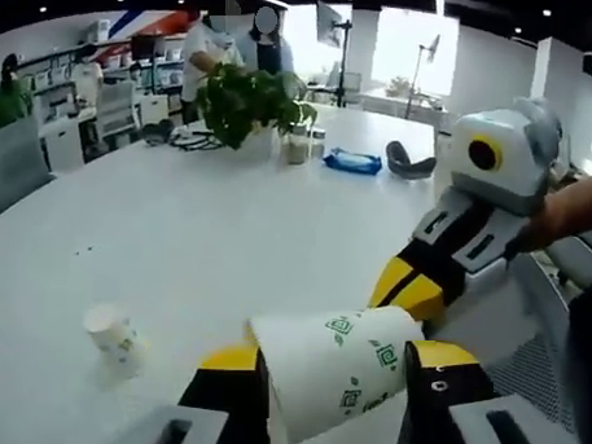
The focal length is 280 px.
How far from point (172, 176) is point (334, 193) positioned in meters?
0.47

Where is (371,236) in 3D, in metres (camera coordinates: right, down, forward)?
(0.148, 0.029, 0.528)

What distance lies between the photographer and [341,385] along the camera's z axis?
3.94 inches

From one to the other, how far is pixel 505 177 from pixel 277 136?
0.89 m

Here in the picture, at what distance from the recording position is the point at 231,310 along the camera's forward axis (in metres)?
0.37

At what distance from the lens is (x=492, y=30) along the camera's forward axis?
10.627 feet

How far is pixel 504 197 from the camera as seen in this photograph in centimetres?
15.2

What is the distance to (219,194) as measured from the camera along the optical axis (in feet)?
2.14

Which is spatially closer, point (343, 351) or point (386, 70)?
point (343, 351)

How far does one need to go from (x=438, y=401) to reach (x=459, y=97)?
5705 mm

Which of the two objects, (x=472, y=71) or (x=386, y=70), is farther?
(x=386, y=70)

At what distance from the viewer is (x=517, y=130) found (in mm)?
121

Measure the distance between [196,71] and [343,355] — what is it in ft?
5.45

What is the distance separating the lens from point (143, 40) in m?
2.79

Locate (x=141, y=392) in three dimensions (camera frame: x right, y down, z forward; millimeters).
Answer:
(-192, 200, 241)

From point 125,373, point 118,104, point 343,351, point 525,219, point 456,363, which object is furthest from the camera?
point 118,104

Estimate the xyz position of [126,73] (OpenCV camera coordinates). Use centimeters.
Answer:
(-315.1, -256.8, 367.4)

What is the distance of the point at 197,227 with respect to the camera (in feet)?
1.75

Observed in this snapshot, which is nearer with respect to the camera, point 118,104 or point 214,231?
point 214,231

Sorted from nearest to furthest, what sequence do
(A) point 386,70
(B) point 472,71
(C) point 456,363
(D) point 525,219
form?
(C) point 456,363 < (D) point 525,219 < (B) point 472,71 < (A) point 386,70

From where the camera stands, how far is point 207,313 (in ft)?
1.17

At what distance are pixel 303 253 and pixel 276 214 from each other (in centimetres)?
13.8

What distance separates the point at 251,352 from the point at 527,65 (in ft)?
19.86
